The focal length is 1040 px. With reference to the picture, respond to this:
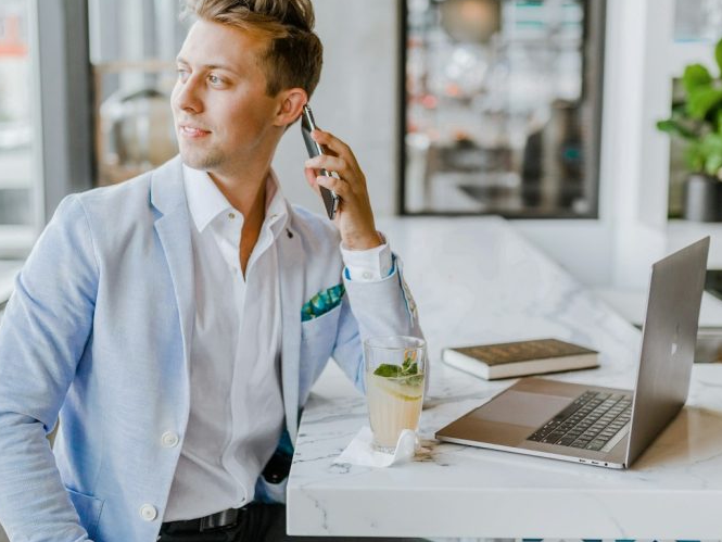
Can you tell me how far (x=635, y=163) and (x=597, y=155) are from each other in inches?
21.2

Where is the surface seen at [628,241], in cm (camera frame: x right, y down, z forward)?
(110, -12, 432)

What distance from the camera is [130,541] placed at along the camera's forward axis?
4.71ft

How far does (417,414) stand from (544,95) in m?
3.79

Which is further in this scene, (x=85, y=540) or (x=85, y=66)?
(x=85, y=66)

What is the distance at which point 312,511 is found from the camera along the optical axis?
121 cm

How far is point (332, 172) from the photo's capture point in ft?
5.17

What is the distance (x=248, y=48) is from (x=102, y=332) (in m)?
0.47

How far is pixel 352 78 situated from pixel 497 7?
0.84 meters

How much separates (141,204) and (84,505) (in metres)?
0.44

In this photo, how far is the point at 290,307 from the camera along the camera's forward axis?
5.29 ft

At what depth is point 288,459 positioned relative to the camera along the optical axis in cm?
168

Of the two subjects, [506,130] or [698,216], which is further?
[506,130]

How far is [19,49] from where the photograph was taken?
328 centimetres

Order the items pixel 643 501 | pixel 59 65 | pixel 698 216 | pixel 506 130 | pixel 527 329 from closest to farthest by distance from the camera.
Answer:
pixel 643 501, pixel 527 329, pixel 59 65, pixel 698 216, pixel 506 130

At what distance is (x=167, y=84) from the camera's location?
4.04 m

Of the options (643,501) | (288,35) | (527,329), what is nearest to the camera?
(643,501)

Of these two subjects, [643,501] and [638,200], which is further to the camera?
[638,200]

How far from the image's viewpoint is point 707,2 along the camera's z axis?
13.7 feet

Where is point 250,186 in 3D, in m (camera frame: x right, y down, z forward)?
(-0.17, -0.13, 1.63)

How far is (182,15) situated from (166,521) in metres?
0.77

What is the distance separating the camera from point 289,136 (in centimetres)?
444

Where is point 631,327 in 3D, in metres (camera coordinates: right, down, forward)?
(0.55, 0.12, 2.14)
